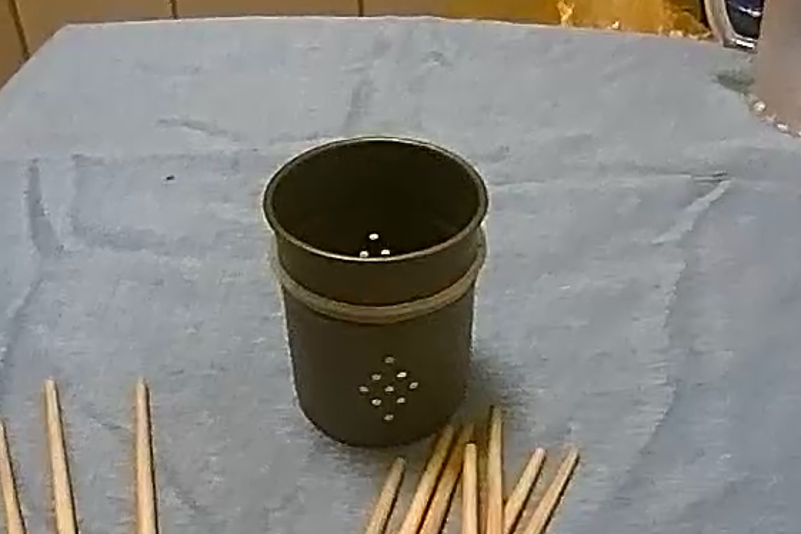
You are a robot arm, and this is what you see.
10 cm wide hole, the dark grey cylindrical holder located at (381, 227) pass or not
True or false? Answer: True
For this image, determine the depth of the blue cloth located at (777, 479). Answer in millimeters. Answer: ~328 mm
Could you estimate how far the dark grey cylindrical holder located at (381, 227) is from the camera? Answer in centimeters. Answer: ~35.5 cm
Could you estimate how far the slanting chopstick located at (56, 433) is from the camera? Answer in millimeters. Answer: ~370 mm
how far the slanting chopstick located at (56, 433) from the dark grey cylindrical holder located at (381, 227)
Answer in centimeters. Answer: ~16.5 cm
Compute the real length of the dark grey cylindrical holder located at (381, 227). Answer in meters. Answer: ~0.123 m
